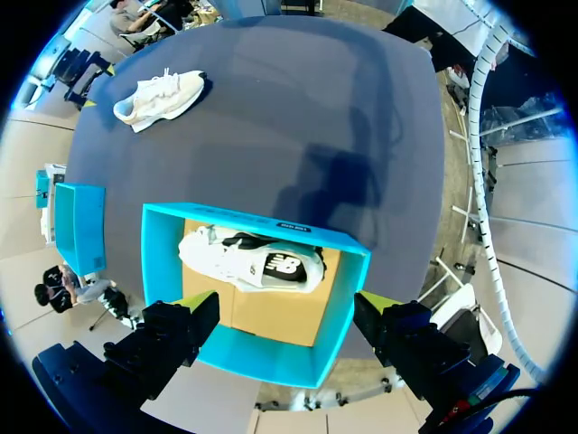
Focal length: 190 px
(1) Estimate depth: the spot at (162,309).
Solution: Approx. 6.2 cm
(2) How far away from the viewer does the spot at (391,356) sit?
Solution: Approx. 5.7 cm
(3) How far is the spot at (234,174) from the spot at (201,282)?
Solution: Approx. 26.4 cm
